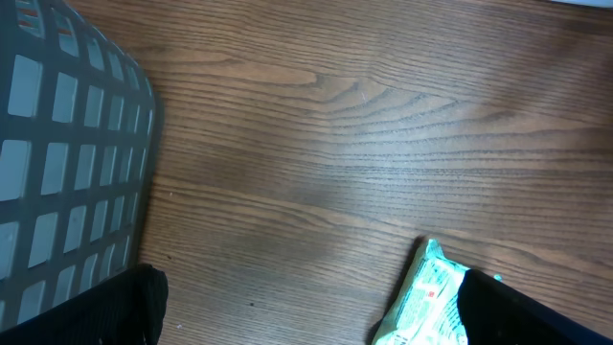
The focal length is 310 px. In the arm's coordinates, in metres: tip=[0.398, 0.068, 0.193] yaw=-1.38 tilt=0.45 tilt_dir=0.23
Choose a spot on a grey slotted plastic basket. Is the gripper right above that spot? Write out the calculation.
Grey slotted plastic basket: pixel (81, 110)
Where the gripper would land: (311, 208)
Gap right in the picture ≈ -0.123 m
Gap up in the picture ≈ 0.066 m
Picture right, in the arm's axes = (cos(yaw), sin(yaw)) = (cos(-1.38), sin(-1.38)) = (0.190, -0.982)
Picture up, in the arm's axes = (-sin(yaw), cos(yaw)) = (0.982, 0.190)
Move = gap right × picture right + gap up × picture up = -0.123 × (0.190, -0.982) + 0.066 × (0.982, 0.190) = (0.041, 0.133) m
Target = tip + move = (0.398, 0.068) + (0.041, 0.133) = (0.439, 0.201) m
Length of the move = √(0.041² + 0.133²) = 0.139 m
Lined up (within 0.02 m)? 0.139 ≥ 0.02, so no
